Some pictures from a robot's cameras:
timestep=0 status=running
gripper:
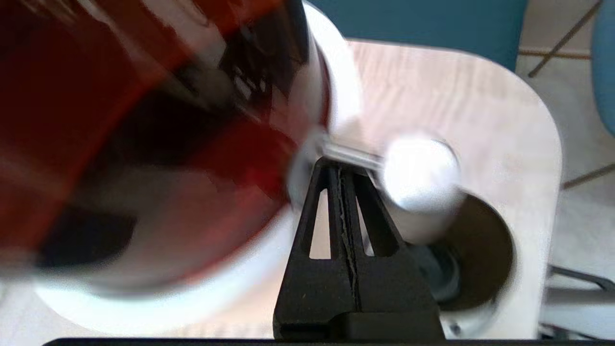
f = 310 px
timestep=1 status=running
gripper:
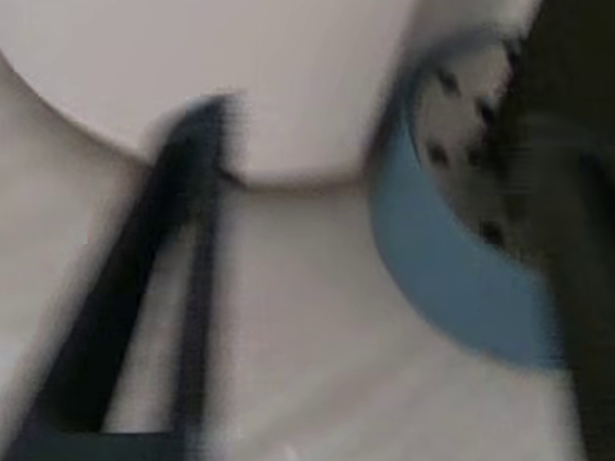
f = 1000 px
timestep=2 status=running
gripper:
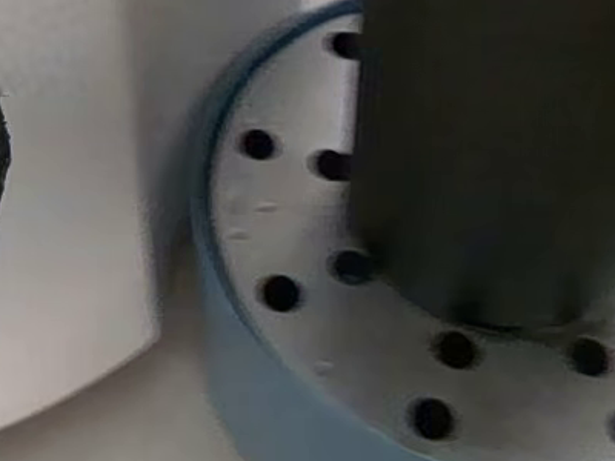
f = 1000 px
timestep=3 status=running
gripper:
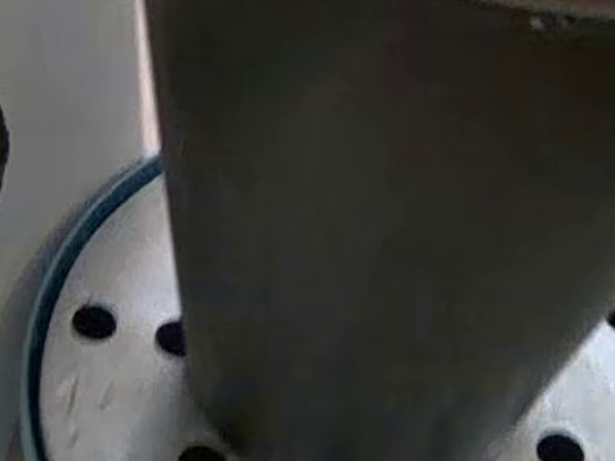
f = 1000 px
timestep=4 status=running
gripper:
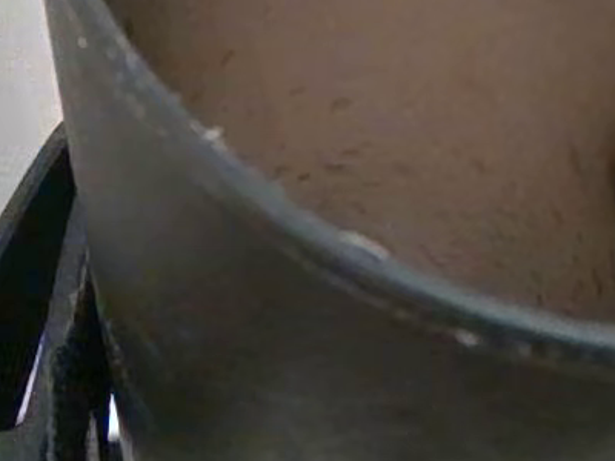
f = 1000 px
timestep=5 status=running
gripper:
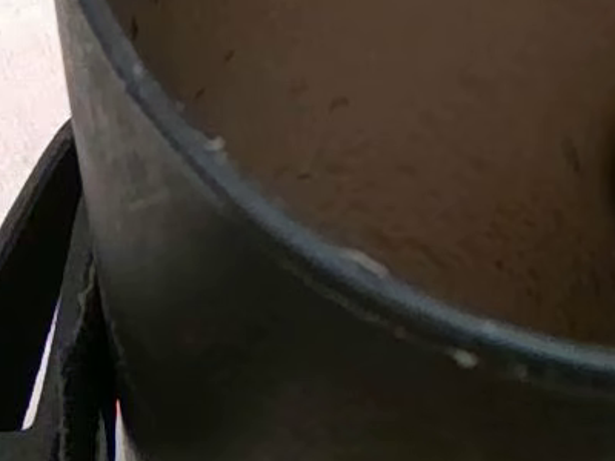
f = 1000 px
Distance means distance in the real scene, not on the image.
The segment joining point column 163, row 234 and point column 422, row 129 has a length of 7.2 centimeters.
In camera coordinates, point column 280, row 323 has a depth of 6.0 centimeters.
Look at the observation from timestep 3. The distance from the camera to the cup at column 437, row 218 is 9.8 centimeters.
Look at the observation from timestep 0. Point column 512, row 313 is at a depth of 29.5 centimeters.
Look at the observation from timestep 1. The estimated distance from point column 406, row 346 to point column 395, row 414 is 2.7 centimeters.
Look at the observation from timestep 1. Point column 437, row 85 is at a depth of 36.3 centimeters.
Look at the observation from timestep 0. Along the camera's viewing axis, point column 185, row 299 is 13.0 centimeters out.
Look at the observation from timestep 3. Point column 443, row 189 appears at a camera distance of 9.4 centimeters.
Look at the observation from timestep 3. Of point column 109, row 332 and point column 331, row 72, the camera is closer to point column 331, row 72.
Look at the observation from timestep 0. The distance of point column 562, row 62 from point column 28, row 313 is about 157.7 centimeters.
